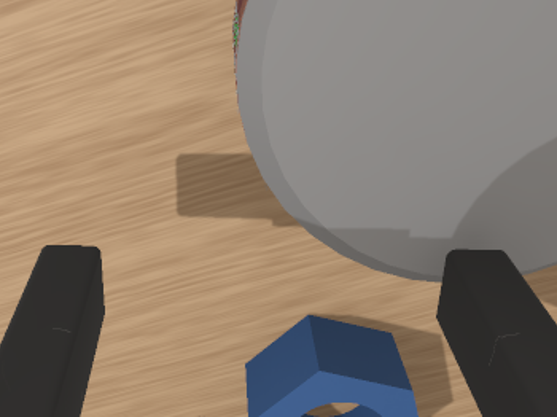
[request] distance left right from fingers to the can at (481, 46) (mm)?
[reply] right by 32 mm
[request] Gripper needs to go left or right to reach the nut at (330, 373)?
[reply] right
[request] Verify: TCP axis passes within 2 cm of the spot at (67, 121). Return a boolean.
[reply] false
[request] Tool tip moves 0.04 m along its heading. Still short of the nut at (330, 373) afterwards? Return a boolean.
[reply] false
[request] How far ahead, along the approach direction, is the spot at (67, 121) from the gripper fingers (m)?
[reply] about 0.037 m
